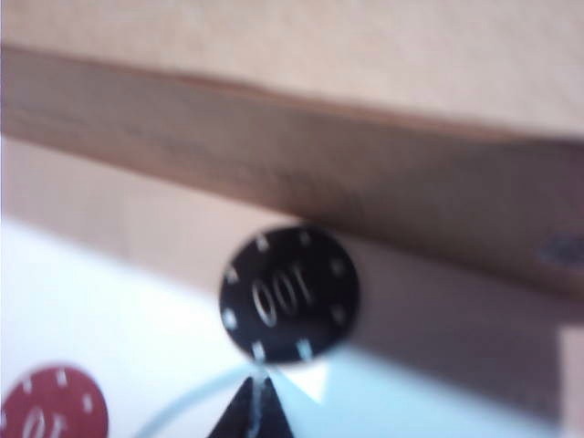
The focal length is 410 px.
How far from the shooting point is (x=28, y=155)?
15.1cm

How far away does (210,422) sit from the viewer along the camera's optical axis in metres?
0.107

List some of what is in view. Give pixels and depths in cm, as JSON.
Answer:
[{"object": "chip", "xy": [289, 293], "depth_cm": 10.9}]

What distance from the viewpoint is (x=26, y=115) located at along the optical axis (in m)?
0.110

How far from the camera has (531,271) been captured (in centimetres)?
8.1

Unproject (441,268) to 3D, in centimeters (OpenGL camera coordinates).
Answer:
(3.5, -1.2, -10.2)

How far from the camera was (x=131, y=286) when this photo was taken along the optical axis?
0.124m

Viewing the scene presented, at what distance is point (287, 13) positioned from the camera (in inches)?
2.03

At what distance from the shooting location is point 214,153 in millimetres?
82

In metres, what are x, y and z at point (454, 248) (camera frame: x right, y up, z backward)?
(0.033, -0.006, -0.086)

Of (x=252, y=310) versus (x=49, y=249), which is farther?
(x=49, y=249)

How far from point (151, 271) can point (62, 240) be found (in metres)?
0.036

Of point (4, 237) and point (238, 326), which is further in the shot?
point (4, 237)

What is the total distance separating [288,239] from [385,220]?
36 millimetres

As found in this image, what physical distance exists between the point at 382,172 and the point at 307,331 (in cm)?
5.8

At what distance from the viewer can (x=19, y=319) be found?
0.132m

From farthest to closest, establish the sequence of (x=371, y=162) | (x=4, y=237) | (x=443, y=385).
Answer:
(x=4, y=237) > (x=443, y=385) > (x=371, y=162)

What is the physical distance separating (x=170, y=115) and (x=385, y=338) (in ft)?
0.231
